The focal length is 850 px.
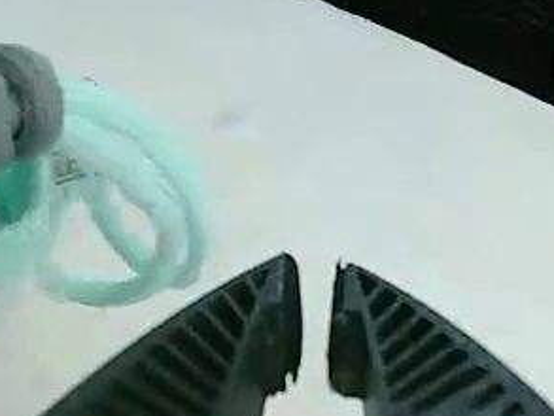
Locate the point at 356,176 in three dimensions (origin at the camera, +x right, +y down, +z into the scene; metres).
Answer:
(0.037, -0.014, 0.397)

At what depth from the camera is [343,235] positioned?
1.242 ft

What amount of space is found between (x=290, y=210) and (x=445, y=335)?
264 mm

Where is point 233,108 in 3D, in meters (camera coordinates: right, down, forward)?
(-0.021, -0.047, 0.402)

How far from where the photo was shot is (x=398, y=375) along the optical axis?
0.110m

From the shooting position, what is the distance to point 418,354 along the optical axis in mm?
113

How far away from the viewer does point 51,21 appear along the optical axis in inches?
16.00

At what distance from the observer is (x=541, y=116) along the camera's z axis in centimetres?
44.4

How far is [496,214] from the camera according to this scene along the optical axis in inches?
15.86

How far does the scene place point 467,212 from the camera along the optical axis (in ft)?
1.313

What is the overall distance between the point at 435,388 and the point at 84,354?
0.242 meters

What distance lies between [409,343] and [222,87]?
302 millimetres

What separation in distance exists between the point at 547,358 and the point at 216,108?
18.7cm

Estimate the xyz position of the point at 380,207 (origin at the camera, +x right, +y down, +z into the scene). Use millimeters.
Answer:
(48, 0, 391)

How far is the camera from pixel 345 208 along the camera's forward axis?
0.386 metres

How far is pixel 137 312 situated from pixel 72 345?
26 mm

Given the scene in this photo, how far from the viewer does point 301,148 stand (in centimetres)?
39.9
